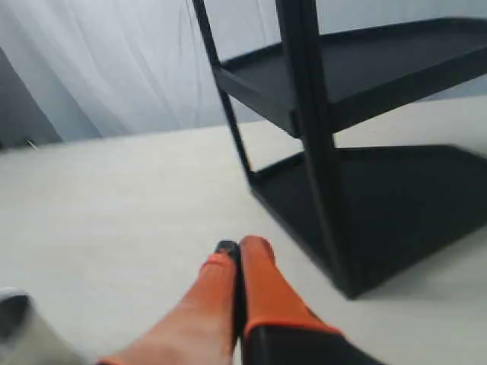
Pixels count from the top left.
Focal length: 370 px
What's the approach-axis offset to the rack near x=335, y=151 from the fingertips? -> Still 152 millimeters.
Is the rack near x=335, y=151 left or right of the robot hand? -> Right, judging by the image.
